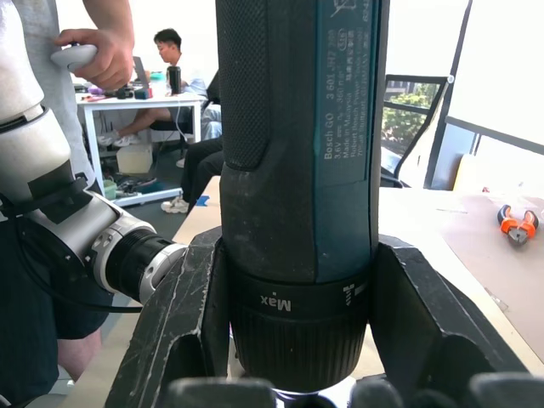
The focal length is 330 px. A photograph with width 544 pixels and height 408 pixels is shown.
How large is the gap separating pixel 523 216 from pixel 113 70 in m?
0.727

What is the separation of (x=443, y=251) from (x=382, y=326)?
446 millimetres

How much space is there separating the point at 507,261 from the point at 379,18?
0.505m

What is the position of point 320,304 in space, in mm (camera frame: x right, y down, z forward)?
(10, 24, 75)

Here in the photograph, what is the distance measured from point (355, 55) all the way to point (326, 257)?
1.60 inches

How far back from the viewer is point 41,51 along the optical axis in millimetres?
473

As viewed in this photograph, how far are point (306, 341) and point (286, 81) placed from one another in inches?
2.30

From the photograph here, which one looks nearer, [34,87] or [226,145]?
[226,145]

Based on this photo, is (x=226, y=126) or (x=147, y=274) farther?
(x=147, y=274)

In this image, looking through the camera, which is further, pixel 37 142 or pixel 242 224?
pixel 37 142

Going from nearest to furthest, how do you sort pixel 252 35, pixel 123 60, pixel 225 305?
pixel 252 35
pixel 225 305
pixel 123 60

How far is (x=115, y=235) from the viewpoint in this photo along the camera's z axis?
10.18 inches

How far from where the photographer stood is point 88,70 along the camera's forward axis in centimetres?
50.0

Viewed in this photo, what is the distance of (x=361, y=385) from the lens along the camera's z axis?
46 millimetres

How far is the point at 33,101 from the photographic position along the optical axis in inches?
8.94

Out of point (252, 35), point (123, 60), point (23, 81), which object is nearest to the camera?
point (252, 35)

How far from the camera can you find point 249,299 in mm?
80

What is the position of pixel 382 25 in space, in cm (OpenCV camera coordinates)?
(2.1, -3.4, 6.4)

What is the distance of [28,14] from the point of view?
1.470 ft

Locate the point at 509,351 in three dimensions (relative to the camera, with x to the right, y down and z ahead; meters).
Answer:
(0.040, 0.026, 0.056)

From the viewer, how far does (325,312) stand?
77 mm

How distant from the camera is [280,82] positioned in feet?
0.202
